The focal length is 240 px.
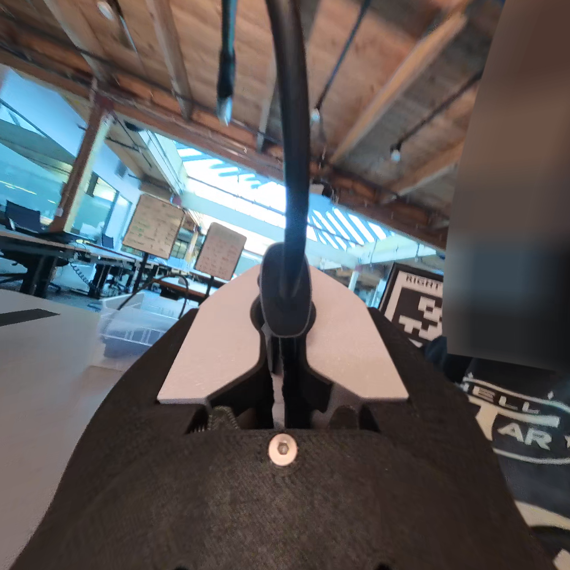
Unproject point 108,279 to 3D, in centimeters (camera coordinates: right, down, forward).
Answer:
(-316.2, -10.4, 429.1)

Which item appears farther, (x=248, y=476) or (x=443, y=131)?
(x=443, y=131)

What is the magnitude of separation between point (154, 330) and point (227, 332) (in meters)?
0.356

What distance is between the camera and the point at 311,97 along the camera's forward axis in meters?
3.085

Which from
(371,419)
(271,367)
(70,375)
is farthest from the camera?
(70,375)

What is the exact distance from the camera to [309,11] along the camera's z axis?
218.5 cm

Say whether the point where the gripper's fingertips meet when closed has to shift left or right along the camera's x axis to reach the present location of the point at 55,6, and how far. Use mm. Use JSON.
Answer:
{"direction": "left", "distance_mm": 2494}

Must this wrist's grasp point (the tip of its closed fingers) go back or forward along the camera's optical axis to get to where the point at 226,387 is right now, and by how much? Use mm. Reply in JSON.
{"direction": "back", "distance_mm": 78}

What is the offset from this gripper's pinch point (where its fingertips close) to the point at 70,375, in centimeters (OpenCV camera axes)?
(-28.8, 13.2, 17.9)

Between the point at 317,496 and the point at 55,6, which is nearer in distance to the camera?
the point at 317,496

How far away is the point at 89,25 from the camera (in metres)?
3.043

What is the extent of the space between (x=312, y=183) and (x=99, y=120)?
3499mm

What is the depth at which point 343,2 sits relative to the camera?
6.715 feet

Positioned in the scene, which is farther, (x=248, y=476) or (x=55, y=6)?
(x=55, y=6)

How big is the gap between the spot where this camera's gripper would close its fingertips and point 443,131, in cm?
390.1

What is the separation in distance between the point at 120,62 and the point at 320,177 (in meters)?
3.423

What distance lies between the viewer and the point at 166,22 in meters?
2.547

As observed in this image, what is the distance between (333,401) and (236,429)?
0.092 feet

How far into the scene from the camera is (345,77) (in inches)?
105.33

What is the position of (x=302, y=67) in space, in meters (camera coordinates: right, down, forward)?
(0.004, -0.050, 0.055)

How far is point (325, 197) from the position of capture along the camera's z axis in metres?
3.755

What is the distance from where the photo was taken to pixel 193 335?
8.2 centimetres

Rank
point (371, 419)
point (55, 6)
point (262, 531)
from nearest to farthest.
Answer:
point (262, 531), point (371, 419), point (55, 6)

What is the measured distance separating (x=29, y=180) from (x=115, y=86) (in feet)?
7.603

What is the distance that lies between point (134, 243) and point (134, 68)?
3.953 meters

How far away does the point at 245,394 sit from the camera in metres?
0.069

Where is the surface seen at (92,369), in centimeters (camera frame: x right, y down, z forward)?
(-28.8, 12.6, 35.7)
